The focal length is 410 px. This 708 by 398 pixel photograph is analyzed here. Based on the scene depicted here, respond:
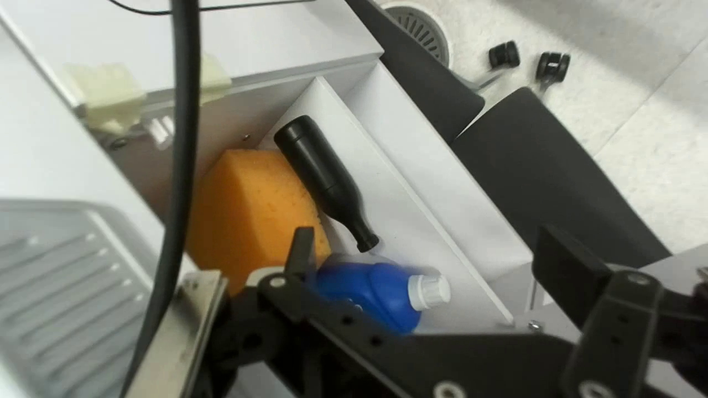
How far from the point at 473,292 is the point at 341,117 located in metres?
0.165

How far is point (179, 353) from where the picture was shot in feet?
0.285

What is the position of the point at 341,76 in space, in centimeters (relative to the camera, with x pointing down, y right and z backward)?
(-10.4, -1.0, -34.1)

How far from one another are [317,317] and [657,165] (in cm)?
88.5

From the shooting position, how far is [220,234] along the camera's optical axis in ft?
0.934

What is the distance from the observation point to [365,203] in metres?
0.316

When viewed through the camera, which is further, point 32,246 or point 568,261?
point 568,261

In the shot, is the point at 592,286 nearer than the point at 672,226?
Yes

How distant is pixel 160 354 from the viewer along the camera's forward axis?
8.7cm

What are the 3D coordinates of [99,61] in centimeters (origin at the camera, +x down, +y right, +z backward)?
(-5.5, -10.0, -16.1)

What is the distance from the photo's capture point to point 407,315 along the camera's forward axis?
0.287 meters

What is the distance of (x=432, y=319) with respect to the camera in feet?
1.071

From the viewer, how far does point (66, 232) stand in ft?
0.372

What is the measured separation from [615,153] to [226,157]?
77.8 cm

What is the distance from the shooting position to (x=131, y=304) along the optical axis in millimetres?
114

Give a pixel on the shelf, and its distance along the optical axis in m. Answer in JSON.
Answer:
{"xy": [382, 193], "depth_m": 0.309}

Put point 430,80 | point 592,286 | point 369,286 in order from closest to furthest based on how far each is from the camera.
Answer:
1. point 592,286
2. point 369,286
3. point 430,80

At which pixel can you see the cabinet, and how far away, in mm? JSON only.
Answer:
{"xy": [260, 110], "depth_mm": 277}

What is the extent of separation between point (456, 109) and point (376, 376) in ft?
1.360
